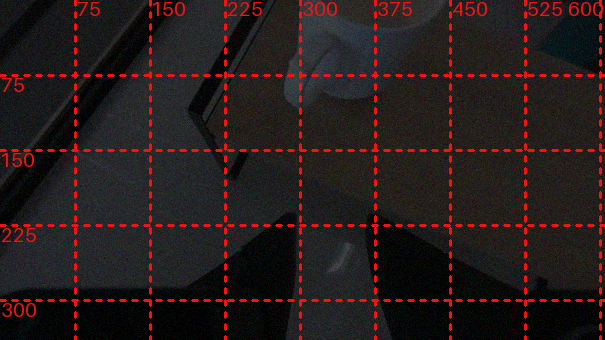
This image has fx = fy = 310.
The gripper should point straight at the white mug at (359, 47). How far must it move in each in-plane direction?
Right 21mm / up 63mm
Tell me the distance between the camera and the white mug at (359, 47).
175mm
